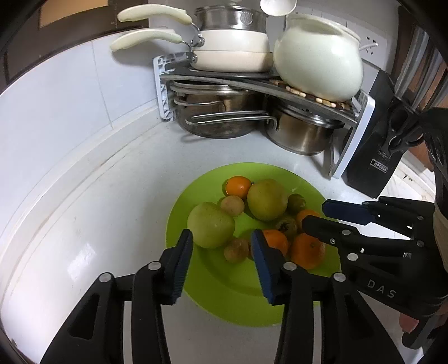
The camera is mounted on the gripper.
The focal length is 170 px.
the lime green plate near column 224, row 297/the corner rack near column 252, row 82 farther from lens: The corner rack.
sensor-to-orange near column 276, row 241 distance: 160 mm.
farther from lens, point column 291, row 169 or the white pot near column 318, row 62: Point column 291, row 169.
